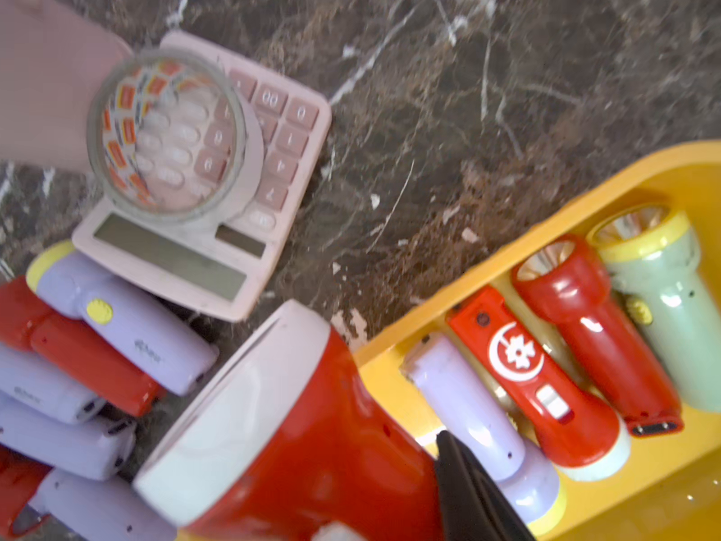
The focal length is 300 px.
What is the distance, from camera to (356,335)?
212 mm

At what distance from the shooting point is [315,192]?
0.20 m

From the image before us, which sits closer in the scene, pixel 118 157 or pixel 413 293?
pixel 118 157

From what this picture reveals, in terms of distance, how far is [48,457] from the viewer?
205 millimetres

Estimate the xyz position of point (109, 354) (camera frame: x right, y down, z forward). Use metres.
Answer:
(-0.156, 0.049, 0.193)

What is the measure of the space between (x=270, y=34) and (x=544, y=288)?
21.7cm

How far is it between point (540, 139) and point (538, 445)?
0.18 metres

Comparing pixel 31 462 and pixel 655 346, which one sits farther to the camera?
pixel 31 462

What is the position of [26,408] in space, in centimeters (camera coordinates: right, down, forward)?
(-21.5, 8.3, 20.1)

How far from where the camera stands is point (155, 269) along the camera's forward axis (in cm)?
18.1

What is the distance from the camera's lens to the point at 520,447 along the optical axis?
18.1 cm

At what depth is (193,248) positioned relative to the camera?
0.19m

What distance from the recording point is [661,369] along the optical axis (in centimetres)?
17.3

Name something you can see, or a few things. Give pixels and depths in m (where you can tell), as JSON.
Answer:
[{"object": "chunky red plastic flashlight", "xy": [308, 445]}, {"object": "yellow tray", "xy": [714, 158], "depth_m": 0.123}]

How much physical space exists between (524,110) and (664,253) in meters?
0.11

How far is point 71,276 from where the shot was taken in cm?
18.1

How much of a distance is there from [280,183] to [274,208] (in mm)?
15
